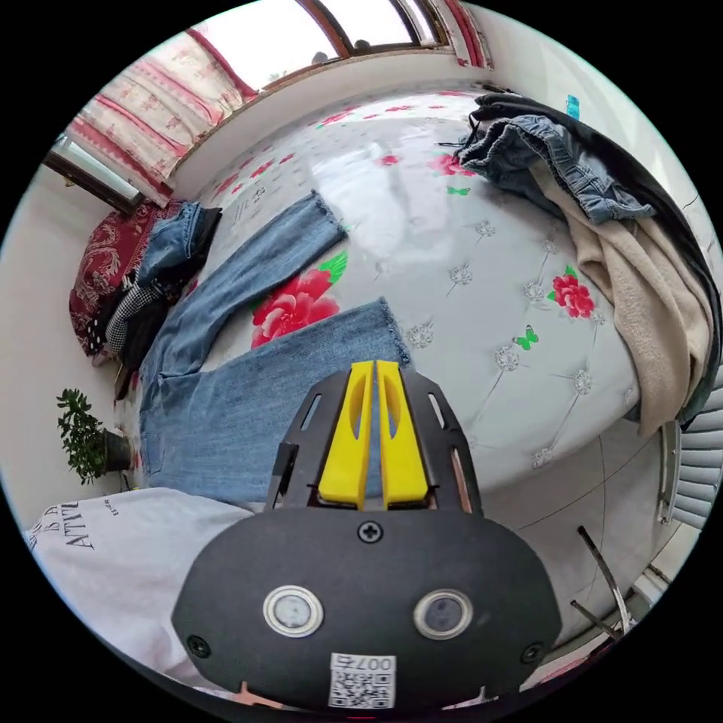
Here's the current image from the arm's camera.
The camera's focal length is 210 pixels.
What is the direct line distance between the surface at (288,349) and the surface at (259,284) in inches?
Answer: About 11.3 in.
From the camera, how far is the surface at (510,324) in inches?
Answer: About 13.0 in.
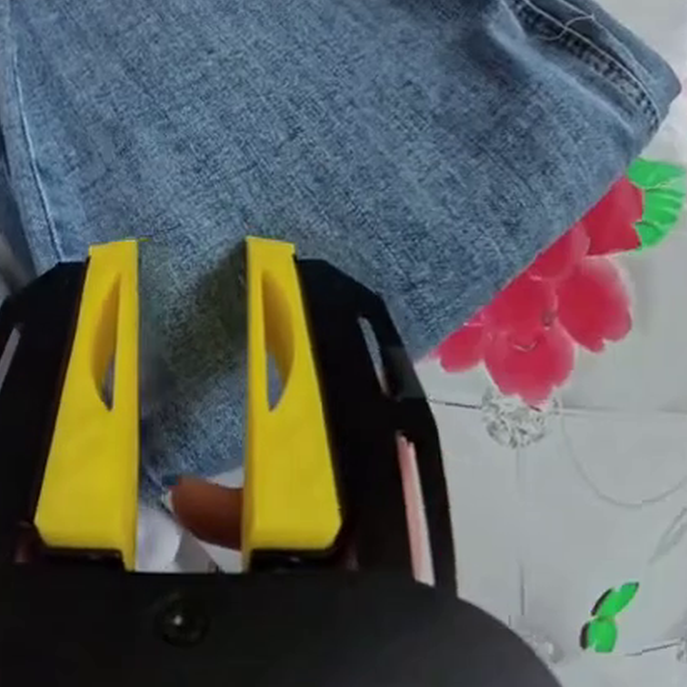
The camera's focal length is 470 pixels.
What is the direct line distance between the surface at (497,461) and the surface at (571,434) in inches?
Answer: About 1.9 in.
From the camera, how far is the surface at (387,597) in inches?
Answer: About 2.3 in.
